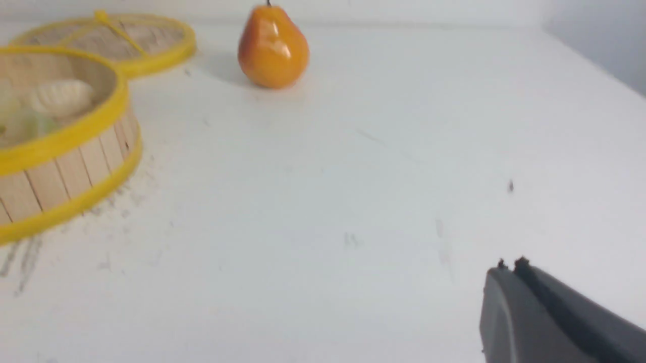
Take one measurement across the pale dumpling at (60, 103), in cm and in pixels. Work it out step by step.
Real size ≈ 3.1 cm
Endpoints: (56, 81), (64, 117)
Size in the image = √((64 - 56)² + (117 - 81)²) = 37 px
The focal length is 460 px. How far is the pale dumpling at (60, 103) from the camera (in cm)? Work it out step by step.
Distance = focal length × real size / size in the image = 460 × 3.1 / 37 = 38.5 cm
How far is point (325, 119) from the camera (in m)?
0.47
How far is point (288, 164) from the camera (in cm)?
40.2
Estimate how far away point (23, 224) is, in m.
0.31
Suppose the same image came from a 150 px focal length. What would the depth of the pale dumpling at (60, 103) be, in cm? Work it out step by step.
Distance = focal length × real size / size in the image = 150 × 3.1 / 37 = 12.6 cm
